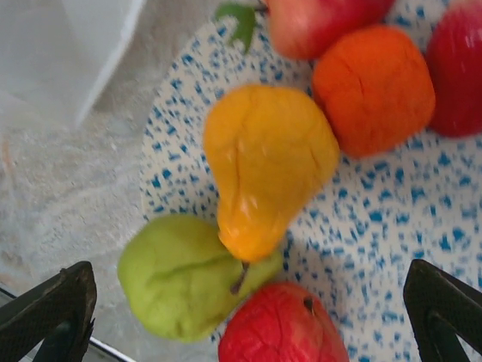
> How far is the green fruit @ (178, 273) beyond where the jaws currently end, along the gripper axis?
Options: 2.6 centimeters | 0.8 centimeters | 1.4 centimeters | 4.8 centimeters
4.8 centimeters
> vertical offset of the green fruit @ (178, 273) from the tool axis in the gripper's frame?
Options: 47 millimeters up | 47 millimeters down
47 millimeters down
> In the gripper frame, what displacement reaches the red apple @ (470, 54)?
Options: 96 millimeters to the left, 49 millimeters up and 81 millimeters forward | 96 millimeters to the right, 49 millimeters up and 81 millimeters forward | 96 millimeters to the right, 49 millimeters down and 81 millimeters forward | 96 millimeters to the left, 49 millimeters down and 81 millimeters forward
96 millimeters to the right, 49 millimeters up and 81 millimeters forward
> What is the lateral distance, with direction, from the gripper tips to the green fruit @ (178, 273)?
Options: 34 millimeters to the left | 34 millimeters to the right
34 millimeters to the left
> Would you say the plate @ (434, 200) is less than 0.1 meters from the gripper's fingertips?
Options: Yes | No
No
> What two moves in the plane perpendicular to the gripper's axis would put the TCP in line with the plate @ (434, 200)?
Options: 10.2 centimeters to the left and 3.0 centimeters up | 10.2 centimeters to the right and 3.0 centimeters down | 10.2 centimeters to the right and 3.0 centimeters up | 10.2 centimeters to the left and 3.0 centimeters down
10.2 centimeters to the right and 3.0 centimeters down
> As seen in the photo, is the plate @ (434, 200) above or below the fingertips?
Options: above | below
above
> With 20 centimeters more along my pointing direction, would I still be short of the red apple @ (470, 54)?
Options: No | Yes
No
